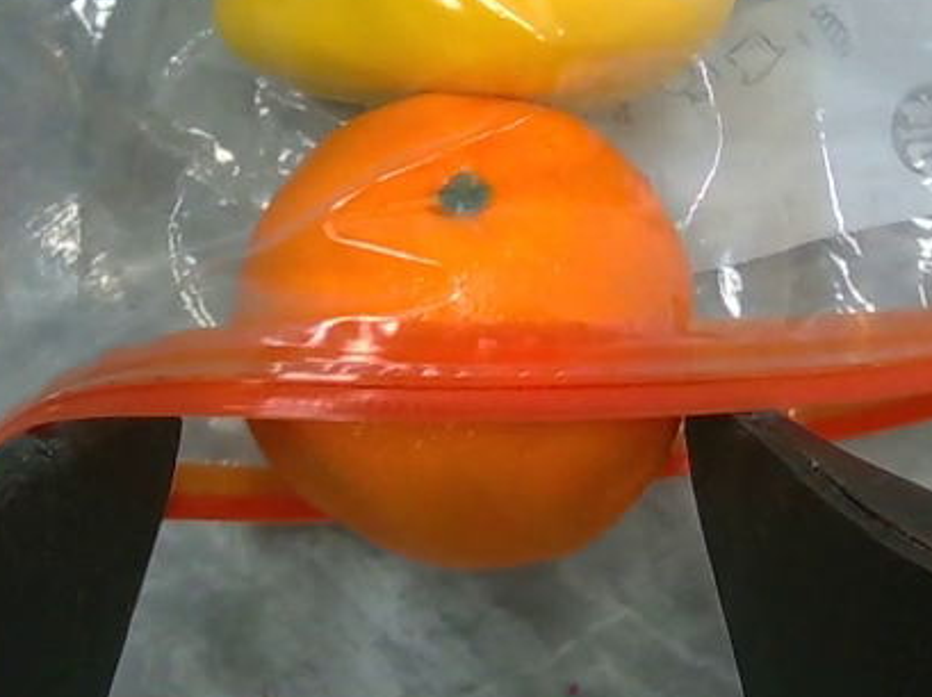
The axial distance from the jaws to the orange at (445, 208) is 0.4 in.
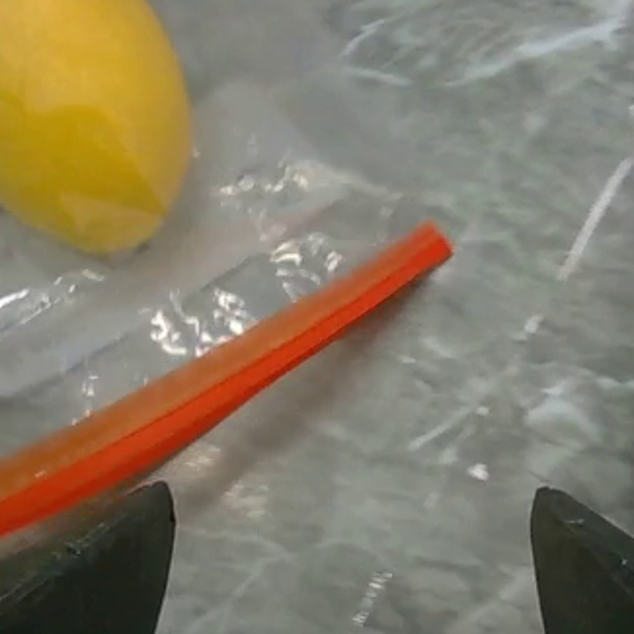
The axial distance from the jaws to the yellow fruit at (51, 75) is 3.9 in.
